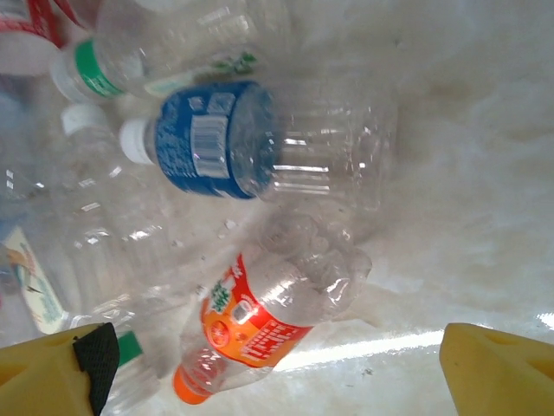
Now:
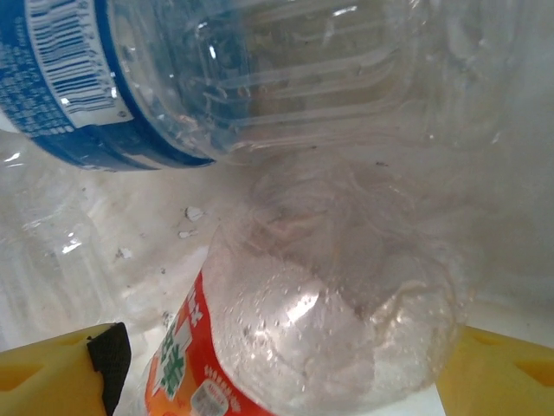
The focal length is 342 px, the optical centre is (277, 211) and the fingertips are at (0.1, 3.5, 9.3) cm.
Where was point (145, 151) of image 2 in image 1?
[227, 190]
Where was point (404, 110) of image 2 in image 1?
[338, 191]
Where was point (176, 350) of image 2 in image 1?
[223, 290]
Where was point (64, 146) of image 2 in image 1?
[186, 181]
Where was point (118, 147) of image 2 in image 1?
[214, 186]
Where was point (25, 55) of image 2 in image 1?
[185, 142]
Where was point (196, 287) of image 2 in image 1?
[238, 261]
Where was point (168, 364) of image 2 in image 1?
[218, 298]
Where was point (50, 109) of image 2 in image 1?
[188, 165]
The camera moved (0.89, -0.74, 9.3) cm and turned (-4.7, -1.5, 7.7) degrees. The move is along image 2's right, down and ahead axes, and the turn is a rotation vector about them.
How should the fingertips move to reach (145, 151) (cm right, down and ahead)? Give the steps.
In image 1: (227, 190)
Lens distortion: small
With the camera's turn undone = (227, 190) rotated by (4.7, 1.5, -7.7) degrees = (231, 168)
Shift in x = 231 - 145 = 86 px
Pixels from centre = 231 - 277 = -46 px
Depth = (focal length · move right - pixels from centre · move ahead) / shift = (342 · 0.89 - (-46) · 9.3) / 86 = (304.38 - (-427.8)) / 86 = 732.18 / 86 = 8.5 cm
Right of the camera = (x - centre x) · depth / focal length = (145 - 277) · 8.5 / 342 = -3.3 cm
Down from the camera = (y - centre y) · depth / focal length = (151 - 211) · 8.5 / 342 = -1.5 cm
From the fingertips = (right, down, depth) - fingertips = (-3.3, -1.5, 8.5) - (0.1, 3.5, 9.3) = (-3.4, -5.0, -0.8) cm
Is that point where the fingertips would close? no
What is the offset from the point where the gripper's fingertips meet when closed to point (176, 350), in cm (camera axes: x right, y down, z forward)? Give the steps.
In image 1: (223, 290)
Lens distortion: small
With the camera's turn undone = (223, 290) rotated by (4.7, 1.5, -7.7) degrees = (242, 267)
Shift in y = 267 - 350 = -83 px
Pixels from centre = 267 - 211 = 56 px
Depth = (focal length · move down - pixels from centre · move ahead) / shift = (342 · (-0.74) - 56 · 9.3) / (-83) = (-253.08 - 520.8) / (-83) = -773.88 / (-83) = 9.3 cm
Right of the camera = (x - centre x) · depth / focal length = (176 - 277) · 9.3 / 342 = -2.7 cm
Down from the camera = (y - centre y) · depth / focal length = (350 - 211) · 9.3 / 342 = 3.8 cm
From the fingertips = (right, down, depth) - fingertips = (-2.7, 3.8, 9.3) - (0.1, 3.5, 9.3) = (-2.8, 0.3, 0.0) cm
Is that point where the fingertips would close? maybe
